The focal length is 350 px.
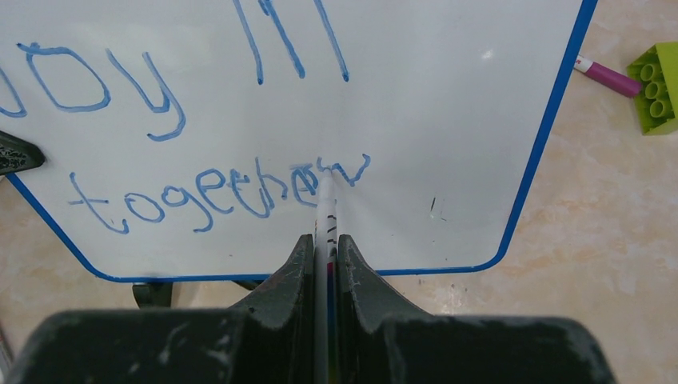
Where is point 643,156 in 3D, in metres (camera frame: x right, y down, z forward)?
(0.247, -0.031, 0.278)

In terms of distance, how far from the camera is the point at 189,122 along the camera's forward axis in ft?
0.57

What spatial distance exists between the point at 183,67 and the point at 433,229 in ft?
0.54

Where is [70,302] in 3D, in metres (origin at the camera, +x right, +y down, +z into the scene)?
(-0.220, 0.089, 0.280)

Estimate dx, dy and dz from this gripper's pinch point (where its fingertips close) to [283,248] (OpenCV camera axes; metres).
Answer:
(-0.033, 0.016, 0.082)

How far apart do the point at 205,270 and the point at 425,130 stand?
17.8cm

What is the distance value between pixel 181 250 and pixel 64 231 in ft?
0.25

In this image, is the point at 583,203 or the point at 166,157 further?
the point at 583,203

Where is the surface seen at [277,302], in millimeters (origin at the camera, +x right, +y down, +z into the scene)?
(-14, 24, 77)

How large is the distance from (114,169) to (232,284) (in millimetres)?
126

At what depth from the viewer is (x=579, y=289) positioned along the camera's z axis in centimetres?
25.8

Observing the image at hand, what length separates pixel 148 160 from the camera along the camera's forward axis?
0.624ft

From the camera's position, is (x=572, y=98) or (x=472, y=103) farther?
(x=572, y=98)

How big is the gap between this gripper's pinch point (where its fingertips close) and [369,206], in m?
0.06

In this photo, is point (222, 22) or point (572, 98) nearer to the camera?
point (222, 22)

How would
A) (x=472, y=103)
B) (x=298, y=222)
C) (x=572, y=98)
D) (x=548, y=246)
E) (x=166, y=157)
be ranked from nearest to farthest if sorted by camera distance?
(x=472, y=103) → (x=166, y=157) → (x=298, y=222) → (x=548, y=246) → (x=572, y=98)

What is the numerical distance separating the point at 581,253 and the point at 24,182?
1.250 feet

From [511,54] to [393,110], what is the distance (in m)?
0.06

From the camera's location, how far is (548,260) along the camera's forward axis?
10.40 inches

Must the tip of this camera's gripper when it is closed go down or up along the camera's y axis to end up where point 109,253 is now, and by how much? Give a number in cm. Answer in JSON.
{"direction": "down", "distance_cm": 2.1}

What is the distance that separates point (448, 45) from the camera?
0.491ft

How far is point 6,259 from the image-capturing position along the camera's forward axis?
292mm

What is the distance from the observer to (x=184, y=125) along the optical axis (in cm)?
17.6

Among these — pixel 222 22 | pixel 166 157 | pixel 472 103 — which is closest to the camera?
pixel 222 22

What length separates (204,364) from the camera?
3.1cm

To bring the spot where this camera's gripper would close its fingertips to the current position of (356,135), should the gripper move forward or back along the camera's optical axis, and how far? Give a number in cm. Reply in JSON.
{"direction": "forward", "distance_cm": 2.9}

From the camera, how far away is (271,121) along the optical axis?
0.17 metres
